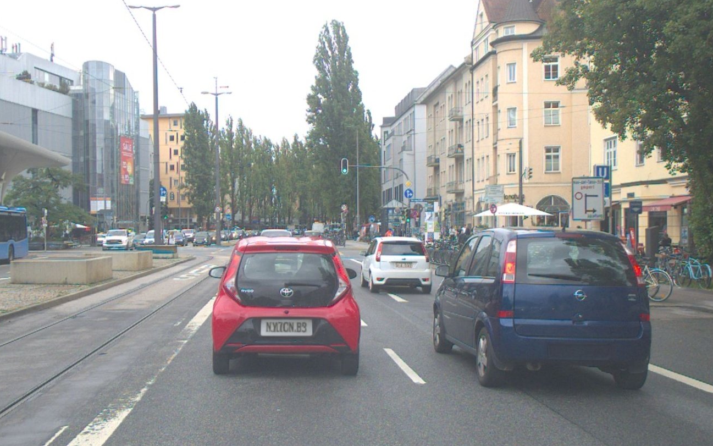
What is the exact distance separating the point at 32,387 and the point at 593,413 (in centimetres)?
530

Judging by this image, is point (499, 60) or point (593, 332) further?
point (499, 60)

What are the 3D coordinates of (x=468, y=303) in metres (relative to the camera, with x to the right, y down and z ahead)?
(1.26, 0.87, 10.17)

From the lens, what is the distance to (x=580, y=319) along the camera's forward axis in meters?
8.46

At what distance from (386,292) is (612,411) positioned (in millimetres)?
15678

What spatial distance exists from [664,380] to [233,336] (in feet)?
13.9

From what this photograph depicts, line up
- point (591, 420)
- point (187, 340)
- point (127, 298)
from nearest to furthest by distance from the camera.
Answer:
point (591, 420), point (187, 340), point (127, 298)

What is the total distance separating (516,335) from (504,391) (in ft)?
2.17

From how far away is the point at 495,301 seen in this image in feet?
28.8

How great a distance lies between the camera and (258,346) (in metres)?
8.88

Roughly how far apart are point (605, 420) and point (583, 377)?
183 centimetres

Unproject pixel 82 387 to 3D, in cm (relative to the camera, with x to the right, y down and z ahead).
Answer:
(-266, 152, 846)

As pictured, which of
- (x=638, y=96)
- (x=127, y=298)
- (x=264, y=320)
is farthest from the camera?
(x=638, y=96)

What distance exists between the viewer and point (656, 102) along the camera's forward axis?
2688cm

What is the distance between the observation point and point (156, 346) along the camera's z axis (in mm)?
11675

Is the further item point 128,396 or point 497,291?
point 497,291

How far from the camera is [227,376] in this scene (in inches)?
358

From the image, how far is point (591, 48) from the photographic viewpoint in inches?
1032

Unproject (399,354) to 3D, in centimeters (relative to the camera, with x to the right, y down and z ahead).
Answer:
(55, 160, 1135)

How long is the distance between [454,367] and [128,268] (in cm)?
2368

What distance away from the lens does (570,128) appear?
78.8 meters

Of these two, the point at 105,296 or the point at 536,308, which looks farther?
the point at 105,296

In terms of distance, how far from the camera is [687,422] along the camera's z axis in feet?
25.1
